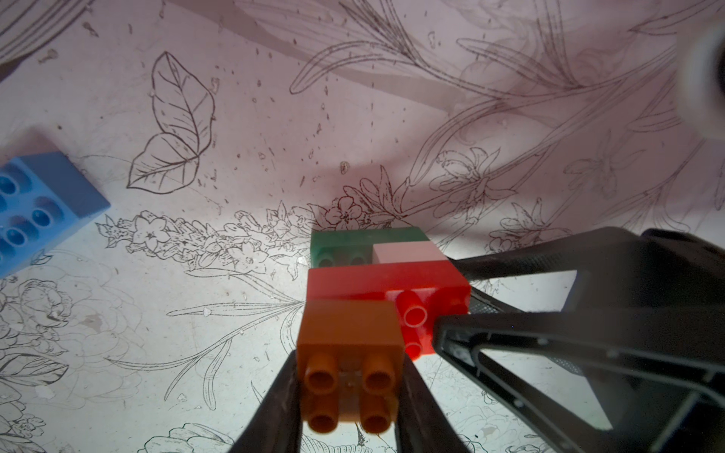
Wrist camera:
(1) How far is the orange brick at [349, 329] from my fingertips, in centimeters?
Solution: 2.6
